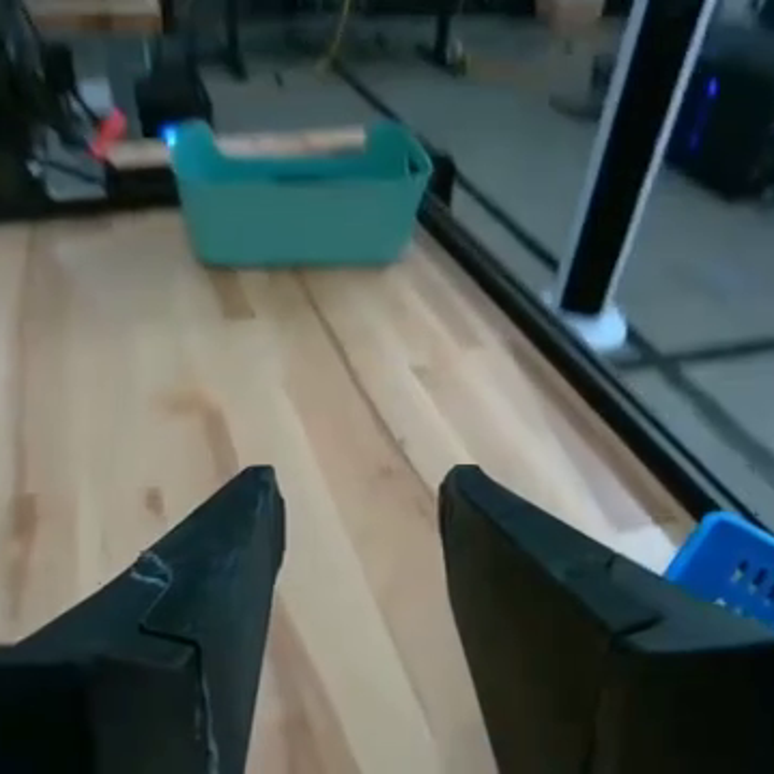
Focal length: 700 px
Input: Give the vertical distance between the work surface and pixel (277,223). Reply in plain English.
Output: Its height is 45 mm.
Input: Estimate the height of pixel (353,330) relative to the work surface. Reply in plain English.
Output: Its height is 0 mm.
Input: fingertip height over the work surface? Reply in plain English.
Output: I'd estimate 197 mm.
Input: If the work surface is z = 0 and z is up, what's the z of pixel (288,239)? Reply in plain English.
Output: Its height is 30 mm.
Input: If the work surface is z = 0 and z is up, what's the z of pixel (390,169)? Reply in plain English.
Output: Its height is 47 mm.
